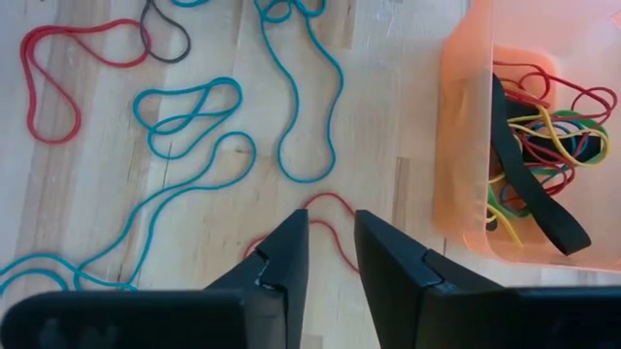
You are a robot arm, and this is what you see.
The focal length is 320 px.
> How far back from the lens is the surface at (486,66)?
Approx. 19.2 cm
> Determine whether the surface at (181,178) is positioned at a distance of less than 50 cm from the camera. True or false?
True
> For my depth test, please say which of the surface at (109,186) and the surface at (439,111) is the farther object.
The surface at (439,111)
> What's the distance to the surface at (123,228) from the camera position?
Approx. 20.9 cm
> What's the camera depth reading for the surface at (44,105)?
Approx. 20.9 cm
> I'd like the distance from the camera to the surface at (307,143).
Approx. 23.5 cm
